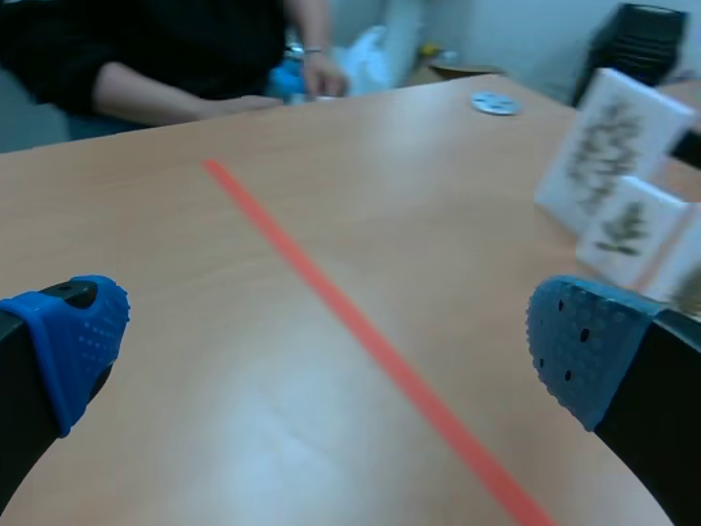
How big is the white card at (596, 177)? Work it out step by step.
Actual size ≈ 14.9 cm
Edges: (567, 226), (650, 89)
Size in pixels = √((650 − 567)² + (226 − 89)²) = 160 px
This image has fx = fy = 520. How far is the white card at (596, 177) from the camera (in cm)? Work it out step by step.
Depth = focal length × actual size / size in pixels = 520 × 14.9 / 160 = 48.4 cm
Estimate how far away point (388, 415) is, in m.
0.34
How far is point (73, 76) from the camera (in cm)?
72.5
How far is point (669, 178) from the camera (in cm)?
65.1
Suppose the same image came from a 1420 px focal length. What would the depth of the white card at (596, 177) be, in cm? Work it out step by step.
Depth = focal length × actual size / size in pixels = 1420 × 14.9 / 160 = 132.2 cm
